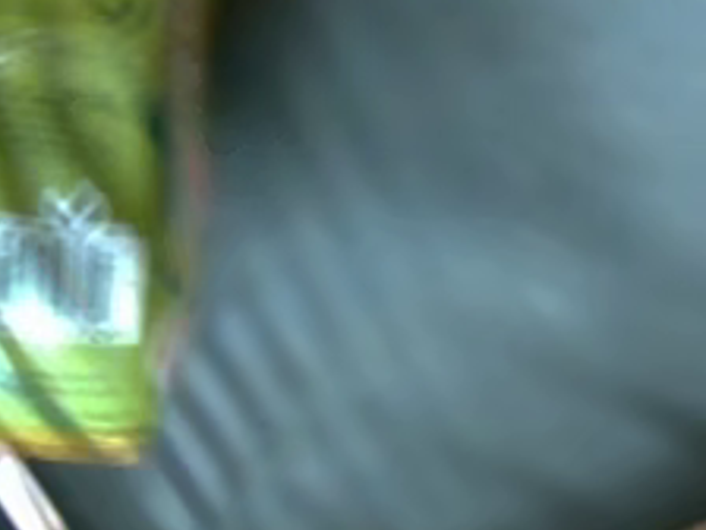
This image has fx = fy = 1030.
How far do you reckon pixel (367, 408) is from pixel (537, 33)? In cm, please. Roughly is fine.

10 cm

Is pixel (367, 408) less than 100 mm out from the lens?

no

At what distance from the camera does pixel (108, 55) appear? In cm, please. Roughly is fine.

16 cm

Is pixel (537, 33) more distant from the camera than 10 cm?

yes

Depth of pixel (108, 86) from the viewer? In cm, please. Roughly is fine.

16 cm

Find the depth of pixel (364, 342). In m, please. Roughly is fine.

0.24 m

